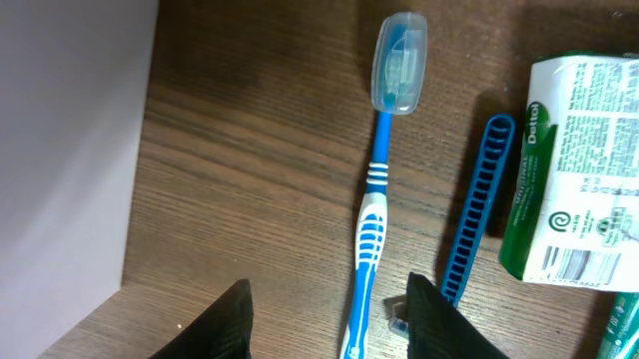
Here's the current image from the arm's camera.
Operator: What's nearer the camera in this picture, the spot at <319, 115> or the spot at <56, 39>?
Robot: spot at <56, 39>
Operator: Given 60 mm, is the spot at <532, 218> nearer the camera than that?
Robot: nope
Operator: distance the spot at <56, 39> and the spot at <319, 115>
Measure in millimetres. Leave out the unit.
Robot: 95
Operator: How distant is the spot at <43, 167> from the spot at <532, 218>, in millimetres? Leave out the unit.
Robot: 173
Operator: Looking at this photo, what's the depth of the spot at <101, 106>, in millimetres? Leave out the unit.
Robot: 124
